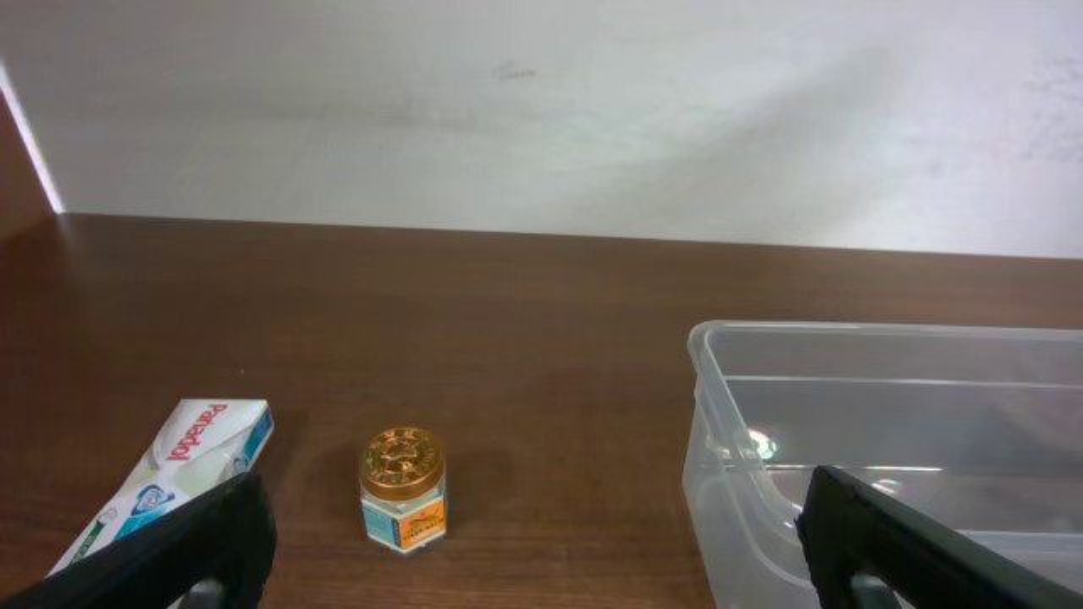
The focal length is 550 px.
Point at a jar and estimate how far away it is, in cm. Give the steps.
Position in the image: (403, 491)
Edges: (400, 428), (404, 552)
Apparent size = √((404 − 400)² + (552 − 428)²) = 124 px
Real size ≈ 5.9 cm
Depth = focal length × real size / apparent size = 550 × 5.9 / 124 = 26.2 cm
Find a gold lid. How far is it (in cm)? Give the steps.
Position in the image: (403, 454)
Edges: (361, 464), (444, 464)
Apparent size = 444 − 361 = 83 px
Real size ≈ 3.9 cm
Depth = focal length × real size / apparent size = 550 × 3.9 / 83 = 25.8 cm
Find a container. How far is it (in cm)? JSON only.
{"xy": [938, 408], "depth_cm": 30.8}
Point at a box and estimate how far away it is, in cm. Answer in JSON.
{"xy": [205, 449], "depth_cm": 28.2}
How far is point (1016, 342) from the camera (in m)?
0.29
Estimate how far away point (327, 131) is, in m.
0.58
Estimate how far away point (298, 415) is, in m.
0.35
